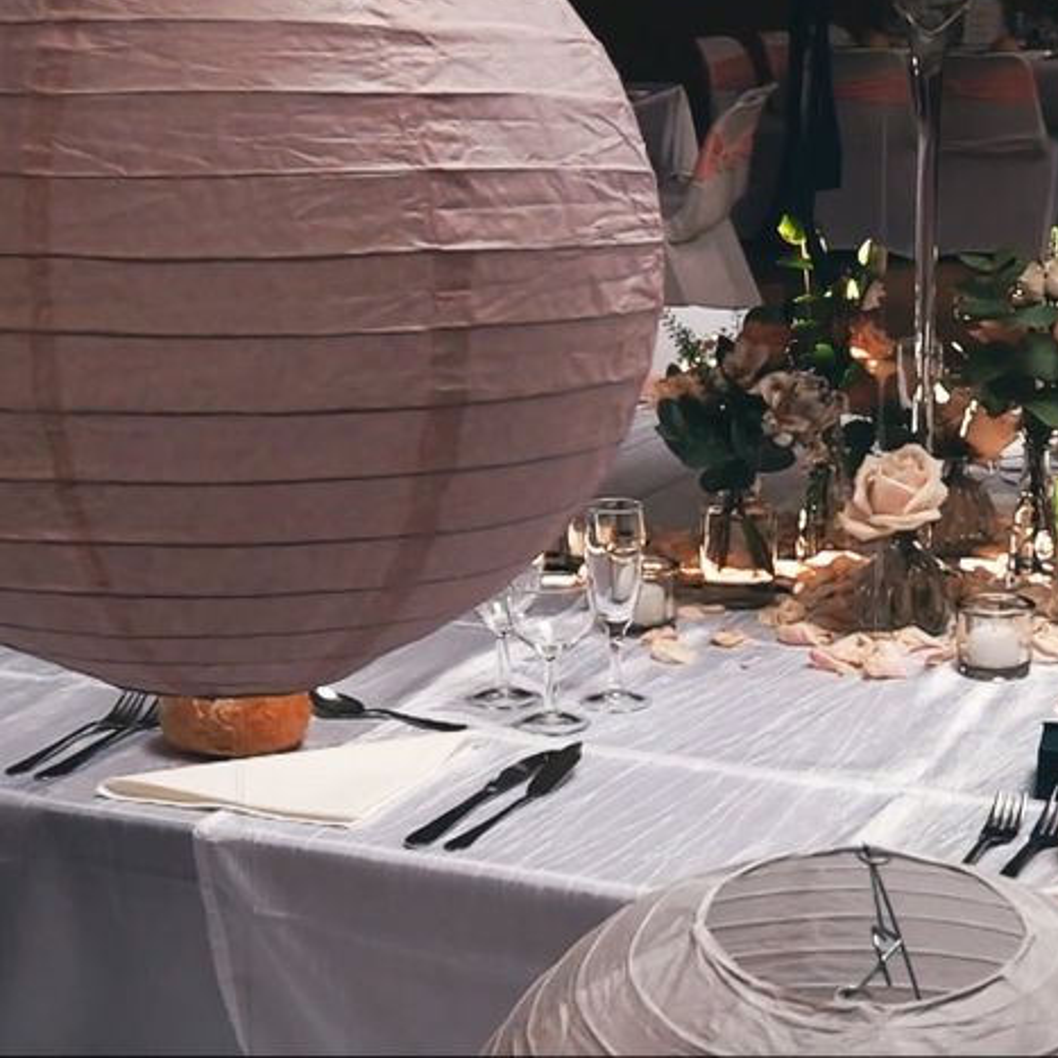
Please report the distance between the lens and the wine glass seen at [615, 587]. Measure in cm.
238.0 cm.
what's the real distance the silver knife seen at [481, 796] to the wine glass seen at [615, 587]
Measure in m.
0.242 m.
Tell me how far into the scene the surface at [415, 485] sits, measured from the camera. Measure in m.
1.290 m.
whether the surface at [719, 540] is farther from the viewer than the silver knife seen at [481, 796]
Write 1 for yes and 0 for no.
1
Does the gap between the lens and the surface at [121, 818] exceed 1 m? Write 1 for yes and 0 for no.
1
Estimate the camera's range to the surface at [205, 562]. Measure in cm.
127.9 cm.
